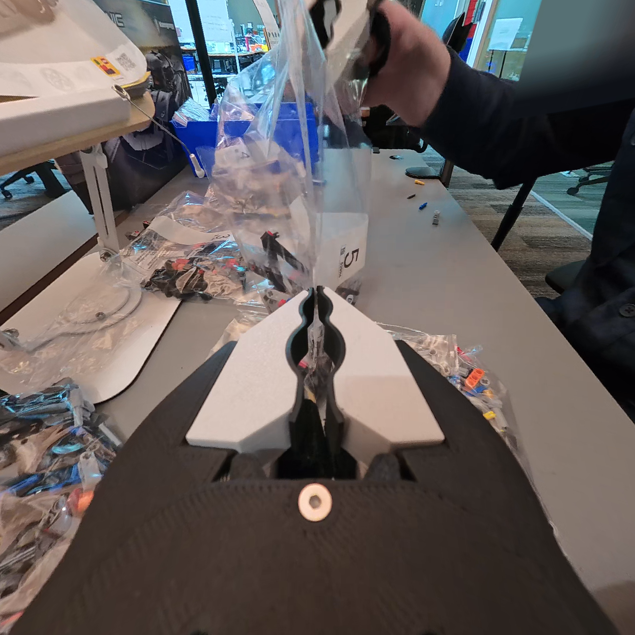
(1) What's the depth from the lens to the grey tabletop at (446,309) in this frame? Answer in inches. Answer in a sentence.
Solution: Along the camera's viewing axis, the grey tabletop at (446,309) is 11.7 inches out.
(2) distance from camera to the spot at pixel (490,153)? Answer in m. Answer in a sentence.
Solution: From the viewpoint of this photo, the spot at pixel (490,153) is 0.347 meters away.
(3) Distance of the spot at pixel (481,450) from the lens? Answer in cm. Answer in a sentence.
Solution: The spot at pixel (481,450) is at a depth of 6.1 centimeters.
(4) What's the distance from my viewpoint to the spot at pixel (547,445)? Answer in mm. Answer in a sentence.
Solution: The camera is separated from the spot at pixel (547,445) by 196 millimeters.
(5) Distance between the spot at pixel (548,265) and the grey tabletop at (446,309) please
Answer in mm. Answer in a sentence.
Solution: Taking depth into account, the spot at pixel (548,265) and the grey tabletop at (446,309) are 1812 millimeters apart.
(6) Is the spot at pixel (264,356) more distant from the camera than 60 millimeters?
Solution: yes
